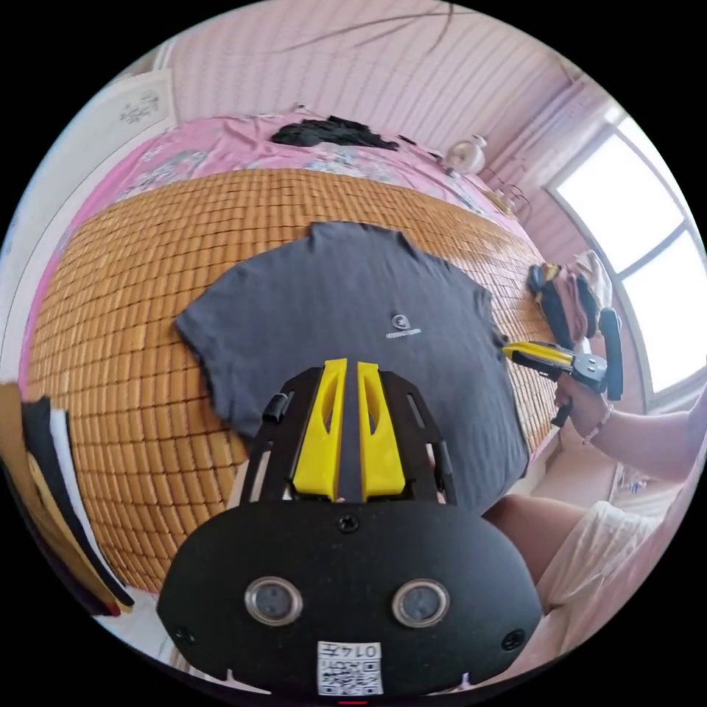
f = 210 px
The z-distance from the camera to the spot at <300, 512> is 2 in.
The spot at <305, 283> is at a depth of 13 in.
Looking through the camera, the spot at <395, 314> is about 14 in away.
Looking through the camera, the spot at <206, 388> is about 9 in away.
In camera coordinates, the spot at <529, 412> has a depth of 17 in.
The range offset of the spot at <433, 393> beyond the spot at <328, 529> is 12 in.
